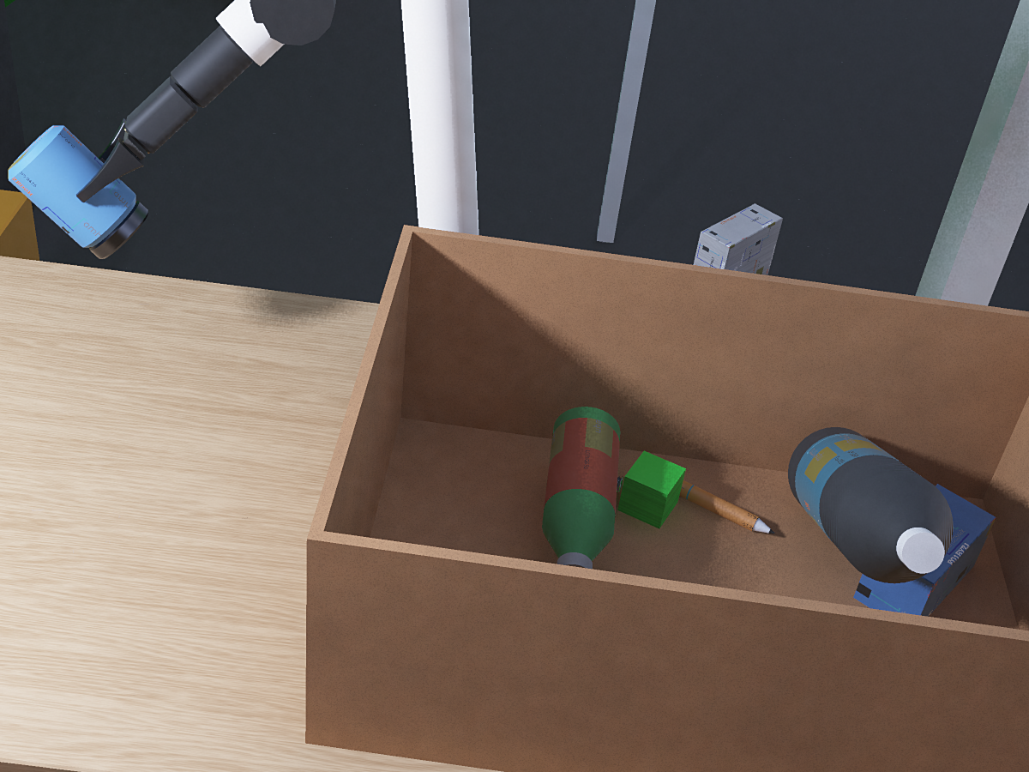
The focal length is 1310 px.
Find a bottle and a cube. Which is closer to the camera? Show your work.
Bottle: pixel (871, 505), depth ≈ 99.3 cm
Cube: pixel (651, 489), depth ≈ 119.7 cm
Depths: 99.3 < 119.7
Answer: bottle
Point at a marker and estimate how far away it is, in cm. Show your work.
Pixel: (723, 508)
Opposite edges: (681, 488), (774, 533)
Apparent span = sqrt((774 - 681)^2 + (533 - 488)^2) = 103 px
Real span ≈ 9.5 cm
Depth = focal length * real span / apparent span = 1310 * 9.5 / 103 = 120.8 cm
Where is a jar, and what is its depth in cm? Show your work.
Pixel: (60, 183)
Opposite edges: (29, 146), (127, 239)
Apparent span = sqrt((127 - 29)^2 + (239 - 146)^2) = 135 px
Real span ≈ 11.3 cm
Depth = focal length * real span / apparent span = 1310 * 11.3 / 135 = 109.7 cm
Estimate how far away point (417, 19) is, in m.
1.084
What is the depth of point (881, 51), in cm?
440.2
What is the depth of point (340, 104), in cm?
370.5
